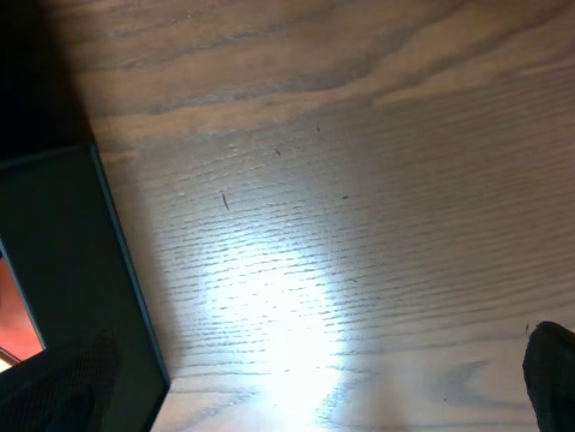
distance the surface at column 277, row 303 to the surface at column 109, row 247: 10.9 cm
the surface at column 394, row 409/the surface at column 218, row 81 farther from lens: the surface at column 394, row 409
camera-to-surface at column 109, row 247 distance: 23.9 cm
